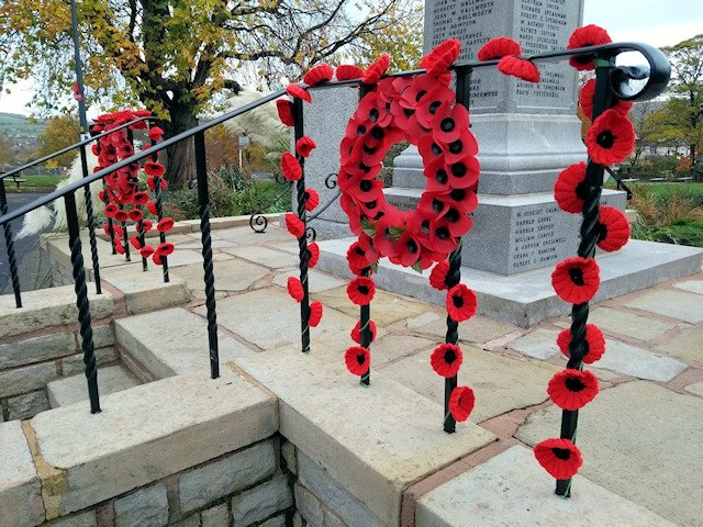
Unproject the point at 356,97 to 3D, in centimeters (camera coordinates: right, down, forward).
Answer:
(6, -194, 617)

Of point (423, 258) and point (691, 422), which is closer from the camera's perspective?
point (423, 258)

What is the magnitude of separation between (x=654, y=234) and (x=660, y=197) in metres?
4.13

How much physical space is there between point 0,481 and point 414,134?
1610 millimetres

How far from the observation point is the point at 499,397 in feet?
7.47

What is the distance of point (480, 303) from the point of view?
3336 mm

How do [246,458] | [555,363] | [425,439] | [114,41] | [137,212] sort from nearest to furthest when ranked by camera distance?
[425,439], [246,458], [555,363], [137,212], [114,41]

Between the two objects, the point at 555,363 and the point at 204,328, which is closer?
the point at 555,363

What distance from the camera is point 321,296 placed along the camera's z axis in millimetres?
3859

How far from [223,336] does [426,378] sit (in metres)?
1.22

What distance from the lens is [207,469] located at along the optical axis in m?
1.94

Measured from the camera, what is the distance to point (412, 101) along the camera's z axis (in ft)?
5.20

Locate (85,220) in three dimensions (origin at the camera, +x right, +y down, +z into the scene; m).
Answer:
(-3.03, -0.49, 6.02)

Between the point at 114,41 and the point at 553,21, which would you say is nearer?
the point at 553,21

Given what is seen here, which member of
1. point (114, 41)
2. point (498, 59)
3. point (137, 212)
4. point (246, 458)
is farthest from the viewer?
point (114, 41)

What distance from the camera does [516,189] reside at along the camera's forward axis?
387 centimetres

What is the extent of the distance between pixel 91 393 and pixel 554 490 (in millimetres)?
1561

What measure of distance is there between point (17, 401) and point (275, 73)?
12.5 meters

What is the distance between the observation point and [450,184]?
1.50 meters

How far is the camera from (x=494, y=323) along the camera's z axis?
3.21 metres

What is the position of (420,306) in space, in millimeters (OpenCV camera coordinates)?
(463, 293, 3572)

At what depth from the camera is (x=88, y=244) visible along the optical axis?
5324mm

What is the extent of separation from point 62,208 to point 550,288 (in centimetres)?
543
